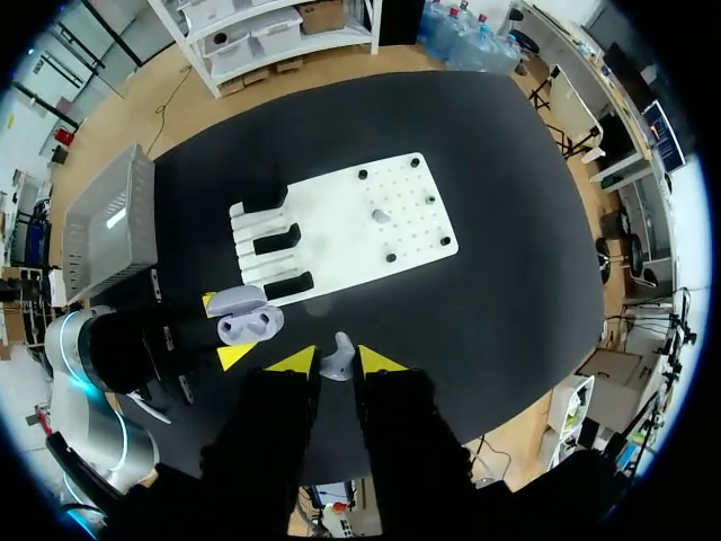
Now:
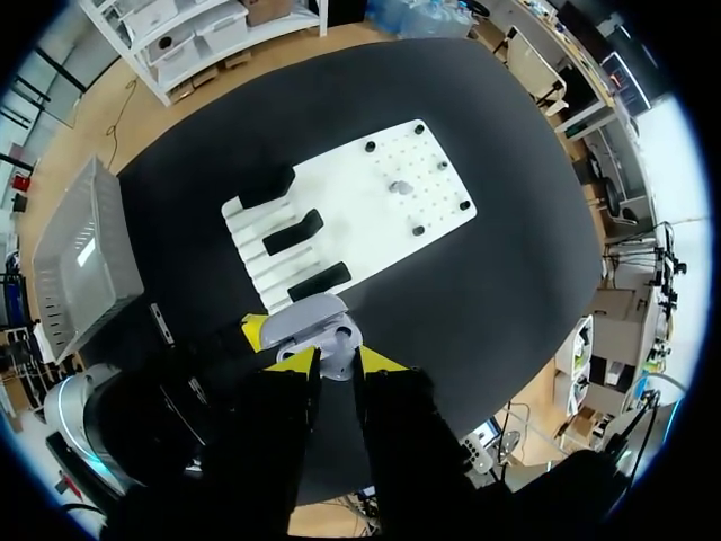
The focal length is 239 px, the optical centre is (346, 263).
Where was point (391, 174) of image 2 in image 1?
[378, 202]
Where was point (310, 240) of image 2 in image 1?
[293, 249]
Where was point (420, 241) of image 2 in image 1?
[392, 268]
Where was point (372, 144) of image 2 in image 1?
[364, 173]
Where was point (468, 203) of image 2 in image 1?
[448, 239]
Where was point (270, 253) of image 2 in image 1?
[257, 252]
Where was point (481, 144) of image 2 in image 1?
[480, 183]
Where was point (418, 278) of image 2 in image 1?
[384, 302]
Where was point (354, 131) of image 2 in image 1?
[355, 157]
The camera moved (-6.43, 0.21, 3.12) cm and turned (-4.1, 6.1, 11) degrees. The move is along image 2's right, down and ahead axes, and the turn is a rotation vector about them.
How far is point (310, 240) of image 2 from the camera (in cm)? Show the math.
Same point in image 1: (293, 249)
Lens distortion: small
With the camera's turn undone = (293, 249) rotated by (4.1, -6.1, -11) degrees = (262, 244)
Disparity in x = 262 - 310 = -48 px
Pixels from centre = 262 - 346 = -84 px
Depth = (focal length * move right - pixels from centre * move ahead) / disparity = (239 * (-6.43) - (-84) * 3.12) / (-48) = (-1536.77 - (-262.08)) / (-48) = -1274.69 / (-48) = 26.6 cm
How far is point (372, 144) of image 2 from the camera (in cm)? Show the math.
Same point in image 1: (364, 173)
Lens distortion: too large to triangulate
Depth by eye: about 26.4 cm
